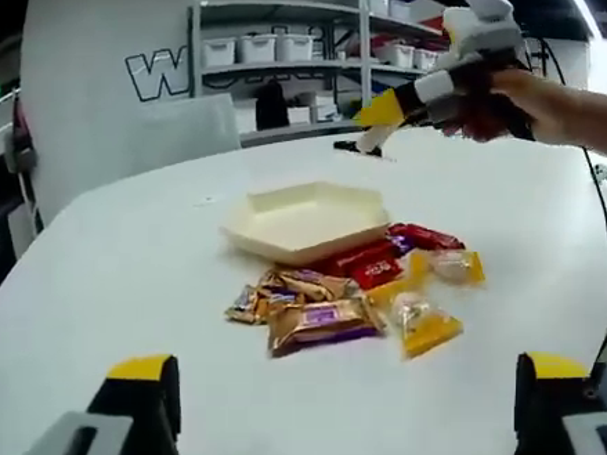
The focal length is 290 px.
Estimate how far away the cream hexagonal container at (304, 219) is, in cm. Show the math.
Real size ~ 20.4 cm
Opposite edges: (228, 239), (384, 208)
Apparent size = sqrt((384 - 228)**2 + (239 - 208)**2) = 159 px
Depth = focal length * real size / apparent size = 290 * 20.4 / 159 = 37.2 cm
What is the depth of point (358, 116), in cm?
25.4
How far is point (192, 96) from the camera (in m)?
2.087
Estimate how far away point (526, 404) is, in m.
0.070
